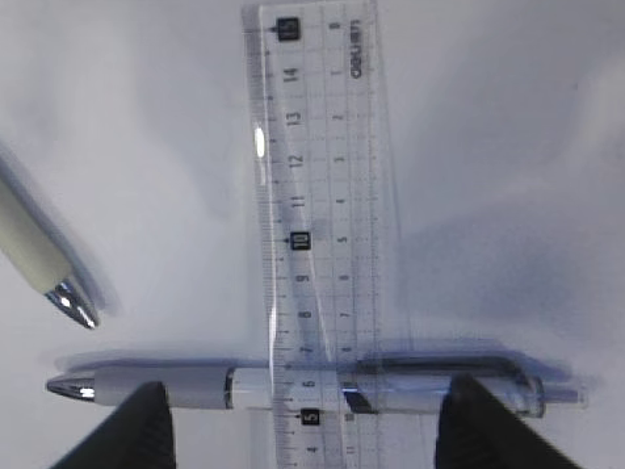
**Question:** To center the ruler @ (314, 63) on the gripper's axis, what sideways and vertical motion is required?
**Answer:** Slide 0.004 meters to the right and 0.053 meters up.

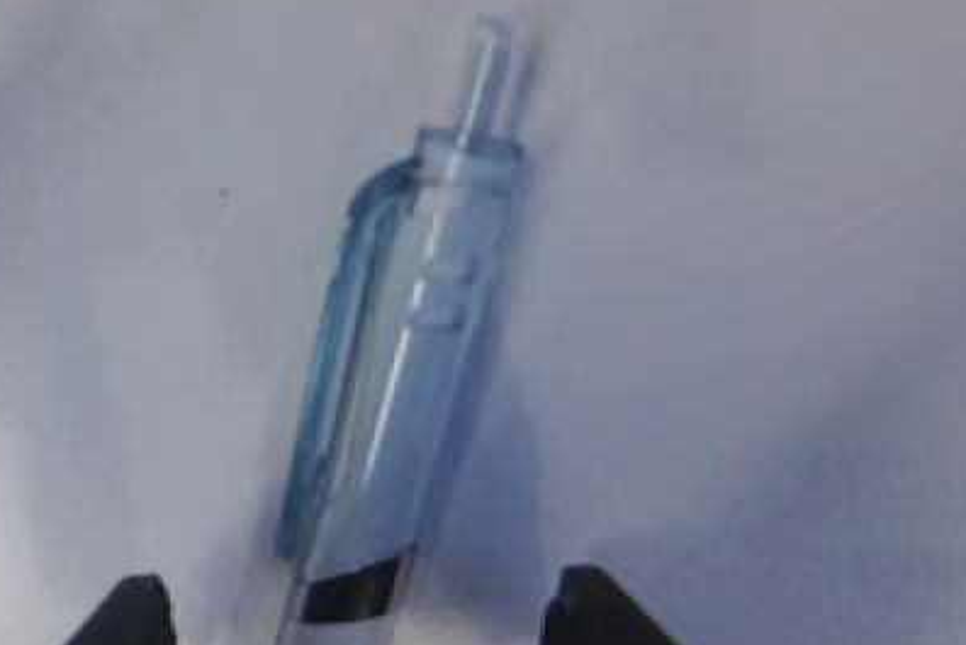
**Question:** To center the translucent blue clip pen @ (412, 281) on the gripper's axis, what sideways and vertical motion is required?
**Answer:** Slide 0.007 meters to the right and 0.030 meters up.

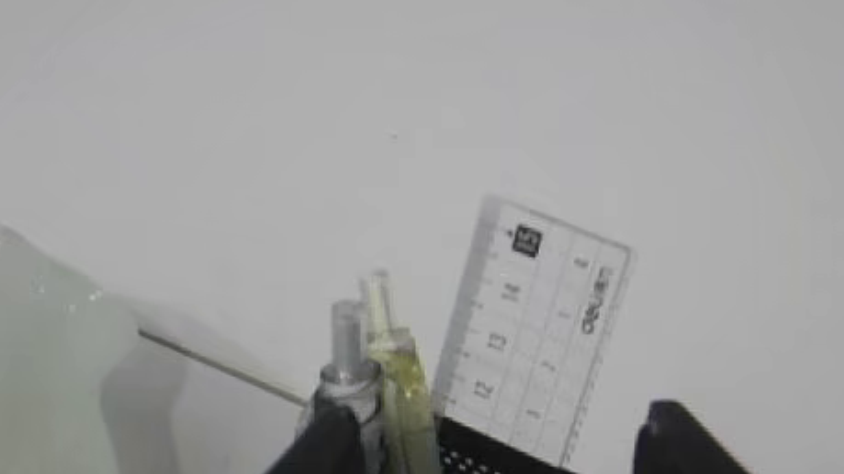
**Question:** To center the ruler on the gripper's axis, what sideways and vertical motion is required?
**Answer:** Slide 0.009 meters to the right and 0.001 meters up.

